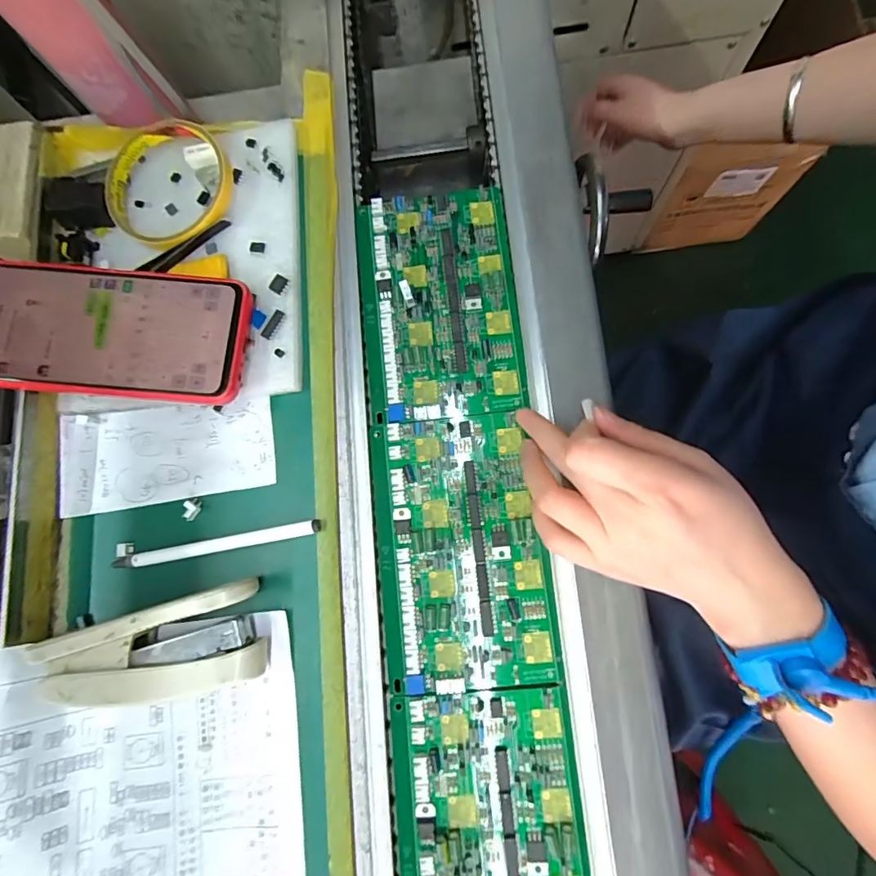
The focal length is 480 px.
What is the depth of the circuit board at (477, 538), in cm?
28.1
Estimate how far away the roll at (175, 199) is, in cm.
30.9
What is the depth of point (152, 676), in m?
0.243
